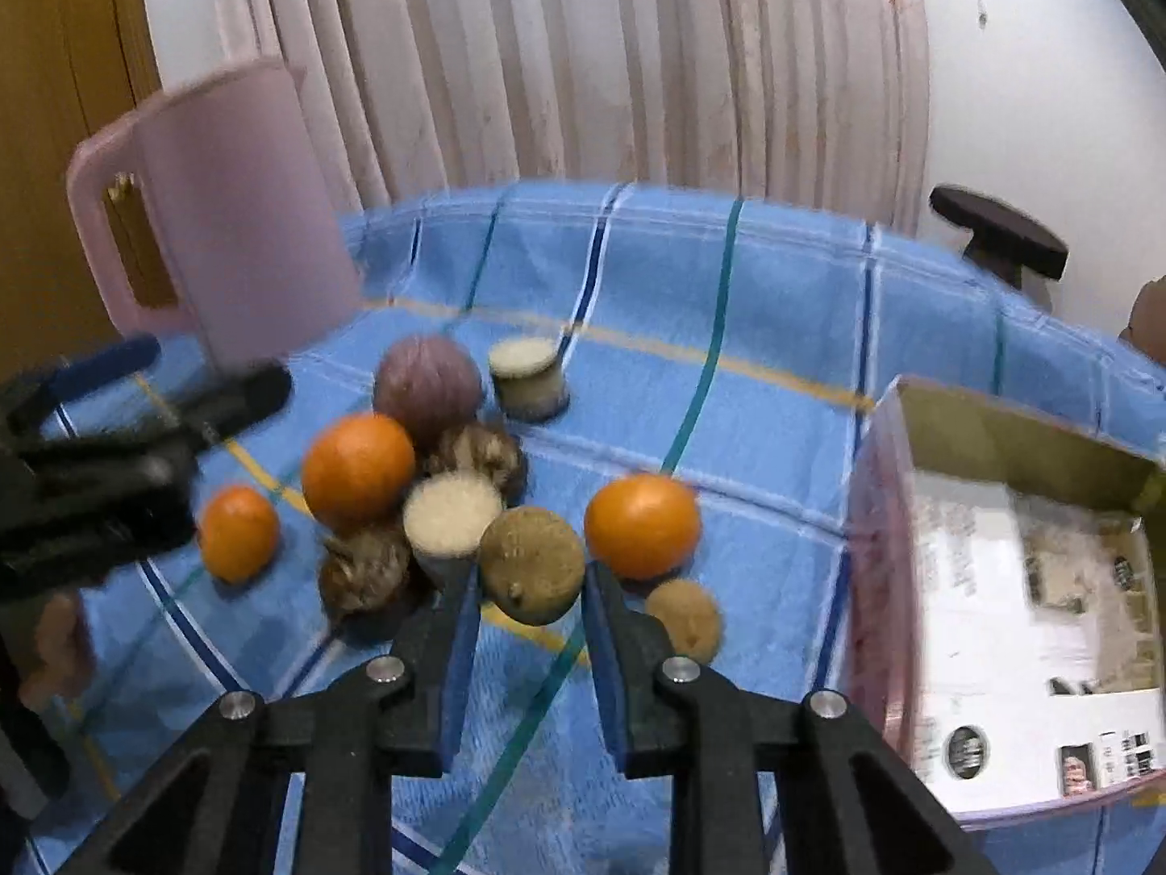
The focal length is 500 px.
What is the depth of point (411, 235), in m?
0.354
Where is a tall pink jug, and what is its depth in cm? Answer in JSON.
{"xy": [231, 214], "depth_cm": 25.1}
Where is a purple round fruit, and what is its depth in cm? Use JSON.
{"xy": [427, 383], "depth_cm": 19.1}
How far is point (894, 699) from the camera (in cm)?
7.8
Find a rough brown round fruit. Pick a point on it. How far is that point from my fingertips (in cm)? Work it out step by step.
Where the fingertips would meet: at (530, 583), depth ~ 12.9 cm
Rough brown round fruit: at (533, 564), depth ~ 11.0 cm
Forward = object depth - fingertip depth = 11.0 - 12.9 = -1.9 cm
Right of the fingertips ~ 0.1 cm
Down from the fingertips ~ -1.0 cm
Total distance = sqrt(forward**2 + right**2 + down**2) = sqrt((-1.9)**2 + 0.1**2 + (-1.0)**2) = 2.1 cm
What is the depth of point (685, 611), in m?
0.125
